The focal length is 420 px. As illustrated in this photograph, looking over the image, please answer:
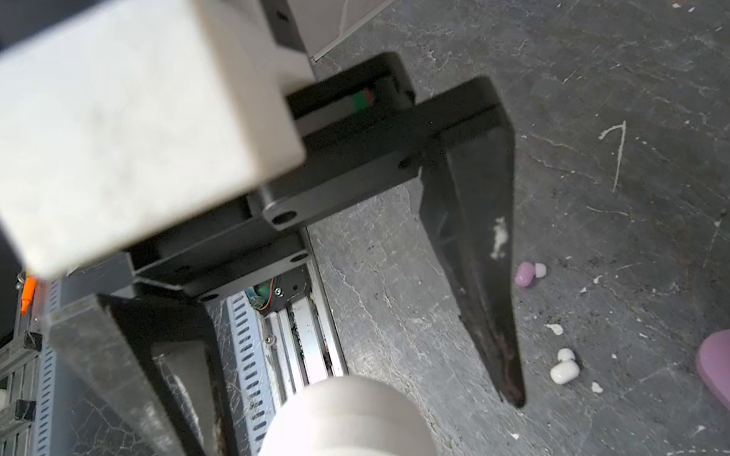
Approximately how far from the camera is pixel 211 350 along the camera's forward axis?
14.2cm

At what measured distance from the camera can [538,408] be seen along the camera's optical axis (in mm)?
331

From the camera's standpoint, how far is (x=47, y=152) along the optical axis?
42 millimetres

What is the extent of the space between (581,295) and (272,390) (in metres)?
0.316

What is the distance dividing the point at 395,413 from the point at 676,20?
1.648 feet

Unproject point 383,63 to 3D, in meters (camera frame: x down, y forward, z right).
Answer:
(-0.042, 0.121, 0.005)

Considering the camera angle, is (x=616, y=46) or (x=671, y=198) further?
(x=616, y=46)

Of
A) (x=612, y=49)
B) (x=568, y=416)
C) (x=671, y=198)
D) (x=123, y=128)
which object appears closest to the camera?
(x=123, y=128)

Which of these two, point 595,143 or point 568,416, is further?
point 595,143

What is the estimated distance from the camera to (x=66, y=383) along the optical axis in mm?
585

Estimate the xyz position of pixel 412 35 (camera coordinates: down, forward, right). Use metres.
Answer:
(-0.236, 0.585, 0.061)

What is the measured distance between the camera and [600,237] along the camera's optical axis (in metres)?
0.370

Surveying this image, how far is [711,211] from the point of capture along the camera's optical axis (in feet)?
1.129

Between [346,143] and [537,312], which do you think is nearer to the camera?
[346,143]

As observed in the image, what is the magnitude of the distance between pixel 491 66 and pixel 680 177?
8.93 inches

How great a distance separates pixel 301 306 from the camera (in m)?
0.471

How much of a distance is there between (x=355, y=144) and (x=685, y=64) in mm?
431

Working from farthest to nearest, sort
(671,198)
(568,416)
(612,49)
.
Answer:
1. (612,49)
2. (671,198)
3. (568,416)

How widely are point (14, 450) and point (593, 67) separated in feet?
2.923

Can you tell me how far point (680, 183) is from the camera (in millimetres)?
363

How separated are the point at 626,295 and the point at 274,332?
34.9 centimetres

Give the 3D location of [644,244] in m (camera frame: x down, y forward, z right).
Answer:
(0.015, 0.353, 0.231)

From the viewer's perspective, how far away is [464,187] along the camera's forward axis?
0.113 metres
